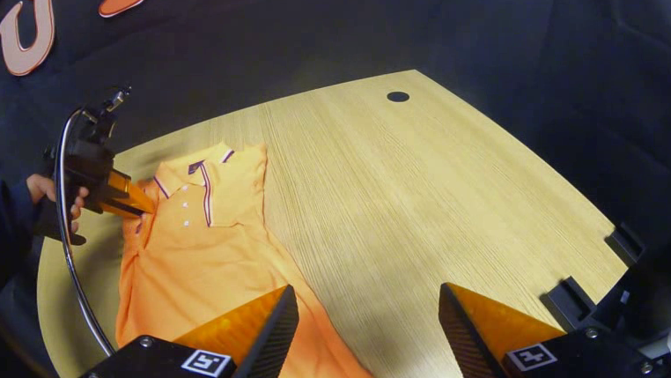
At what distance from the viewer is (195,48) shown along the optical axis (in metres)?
0.483

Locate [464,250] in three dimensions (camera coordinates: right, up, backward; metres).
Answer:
(0.157, -0.089, -0.315)

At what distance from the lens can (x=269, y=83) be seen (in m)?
0.622

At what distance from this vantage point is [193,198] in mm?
423

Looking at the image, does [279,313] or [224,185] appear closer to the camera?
[279,313]

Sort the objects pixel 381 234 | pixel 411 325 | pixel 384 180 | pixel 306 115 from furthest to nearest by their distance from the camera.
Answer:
pixel 306 115 → pixel 384 180 → pixel 381 234 → pixel 411 325

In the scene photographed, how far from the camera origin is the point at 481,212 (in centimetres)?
34.9

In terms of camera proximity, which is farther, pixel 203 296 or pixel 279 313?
pixel 203 296

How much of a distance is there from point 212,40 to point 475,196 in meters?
0.606

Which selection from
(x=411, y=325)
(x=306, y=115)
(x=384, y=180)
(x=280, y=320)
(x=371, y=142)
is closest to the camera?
(x=280, y=320)

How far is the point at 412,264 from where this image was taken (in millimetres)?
317

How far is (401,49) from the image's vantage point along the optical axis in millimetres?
632

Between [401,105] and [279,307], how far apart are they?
0.556 metres

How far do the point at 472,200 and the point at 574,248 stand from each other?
177 millimetres

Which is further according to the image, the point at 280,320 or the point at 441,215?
the point at 441,215

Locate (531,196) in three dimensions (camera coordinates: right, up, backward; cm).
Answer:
(29.2, -1.7, -35.1)

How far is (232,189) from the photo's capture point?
430 mm

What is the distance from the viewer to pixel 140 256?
1.121 feet

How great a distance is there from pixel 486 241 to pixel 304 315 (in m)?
0.242

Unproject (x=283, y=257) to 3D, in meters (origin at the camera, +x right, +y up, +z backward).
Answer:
(-0.066, -0.097, -0.339)

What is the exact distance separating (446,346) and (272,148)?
457mm

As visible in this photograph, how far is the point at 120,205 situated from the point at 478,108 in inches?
35.11

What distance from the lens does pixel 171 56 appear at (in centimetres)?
47.6
